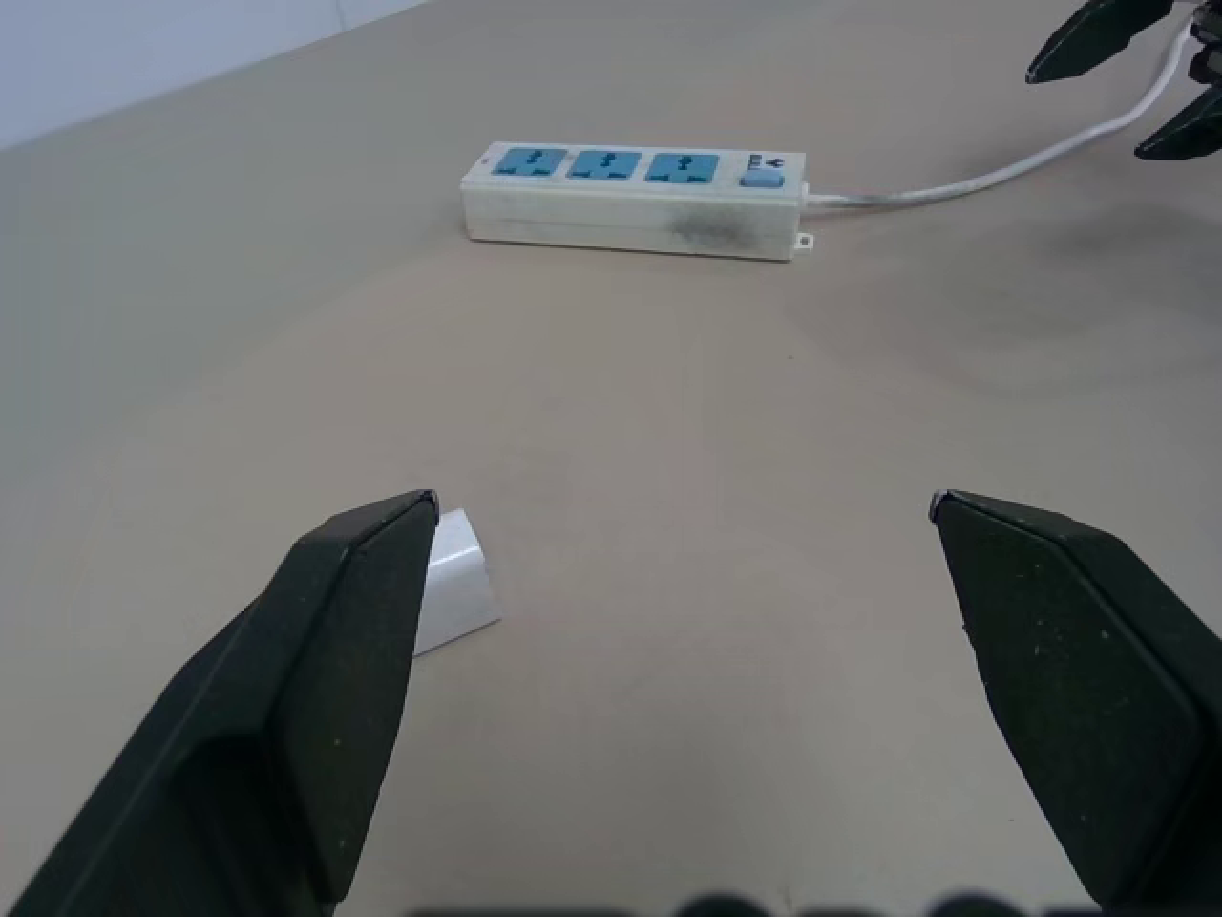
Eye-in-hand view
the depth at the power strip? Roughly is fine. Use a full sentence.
The range from the camera to the power strip is 35 centimeters.
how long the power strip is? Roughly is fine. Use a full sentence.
The actual length of the power strip is close to 16 centimeters.
